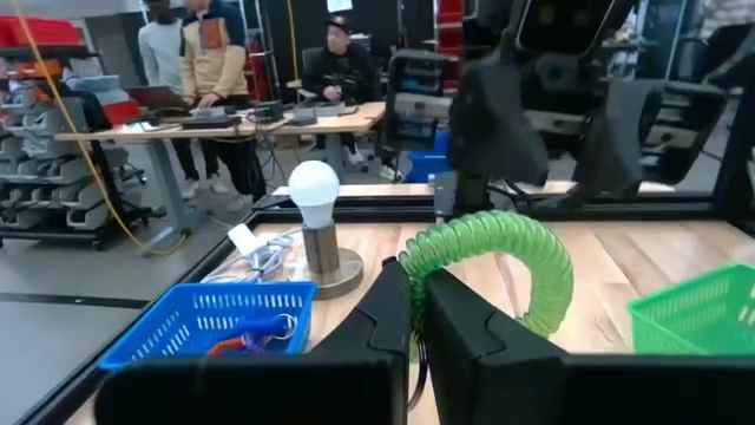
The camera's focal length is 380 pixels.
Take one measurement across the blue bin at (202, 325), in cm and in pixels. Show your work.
Real span ≈ 15.9 cm
Opposite edges: (129, 329), (310, 311)
Span in pixels = sqrt((310 - 129)^2 + (329 - 311)^2) = 182 px
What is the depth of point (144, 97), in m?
2.270
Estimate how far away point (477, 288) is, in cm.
44.6
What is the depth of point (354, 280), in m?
0.459
